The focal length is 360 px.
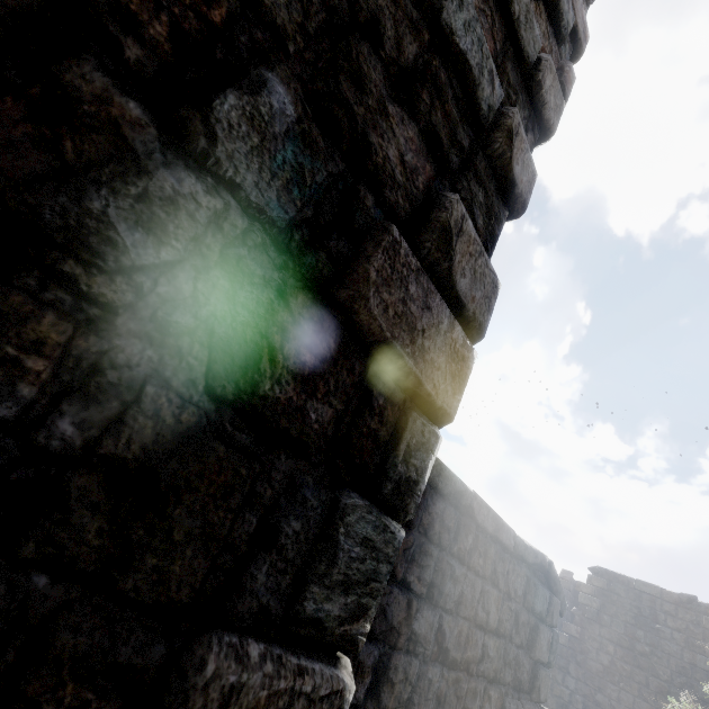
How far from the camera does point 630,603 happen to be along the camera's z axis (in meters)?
13.9

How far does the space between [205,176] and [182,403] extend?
20.0 inches

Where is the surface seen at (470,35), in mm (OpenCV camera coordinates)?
(517, -1413, 1599)

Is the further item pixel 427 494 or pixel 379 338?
pixel 427 494

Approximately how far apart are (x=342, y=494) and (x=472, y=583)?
138 inches

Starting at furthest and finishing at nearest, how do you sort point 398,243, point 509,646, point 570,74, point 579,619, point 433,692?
point 579,619 > point 509,646 > point 433,692 > point 570,74 > point 398,243

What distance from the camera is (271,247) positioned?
922 mm

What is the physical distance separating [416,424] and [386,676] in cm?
271

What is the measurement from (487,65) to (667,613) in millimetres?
19219

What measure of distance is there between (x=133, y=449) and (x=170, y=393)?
0.41ft

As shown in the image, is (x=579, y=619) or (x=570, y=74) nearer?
(x=570, y=74)

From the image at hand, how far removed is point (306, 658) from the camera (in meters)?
0.92

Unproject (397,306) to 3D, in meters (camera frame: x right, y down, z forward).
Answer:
(0.14, -0.15, 1.16)

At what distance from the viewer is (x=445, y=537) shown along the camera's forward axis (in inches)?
133

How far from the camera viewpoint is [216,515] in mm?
801

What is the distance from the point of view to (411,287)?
1212mm

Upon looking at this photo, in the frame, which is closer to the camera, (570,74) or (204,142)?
(204,142)

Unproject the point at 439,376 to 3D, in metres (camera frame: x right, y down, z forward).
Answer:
(0.31, 0.08, 1.32)

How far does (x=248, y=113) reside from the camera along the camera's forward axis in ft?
2.92

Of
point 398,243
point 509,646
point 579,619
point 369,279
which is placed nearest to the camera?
point 369,279

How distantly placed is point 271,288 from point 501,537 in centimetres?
429

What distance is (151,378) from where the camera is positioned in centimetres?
72

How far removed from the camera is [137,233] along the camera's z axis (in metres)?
0.71
